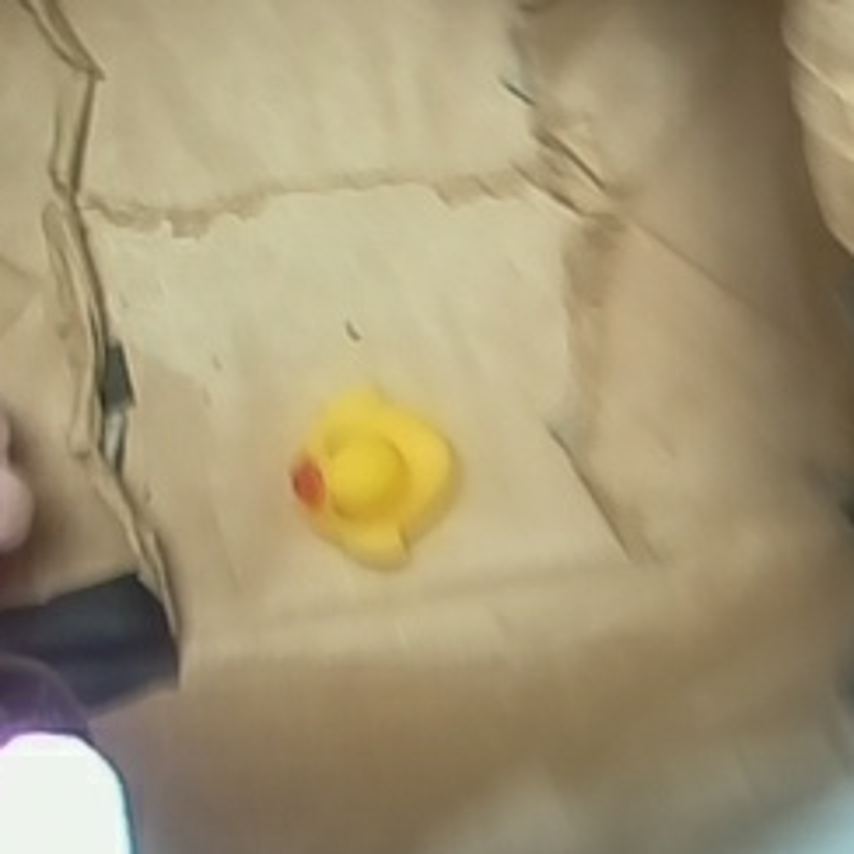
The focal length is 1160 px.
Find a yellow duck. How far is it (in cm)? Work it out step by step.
Position in the image: (372, 474)
Endpoints: (309, 438), (436, 519)
Apparent span = √((436 - 309)² + (519 - 438)²) = 151 px
Physical span ≈ 3.2 cm
Distance from the camera = focal length × physical span / apparent span = 1160 × 3.2 / 151 = 24.6 cm
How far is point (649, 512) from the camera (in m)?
0.253
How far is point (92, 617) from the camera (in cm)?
23.8
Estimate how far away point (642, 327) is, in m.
0.257
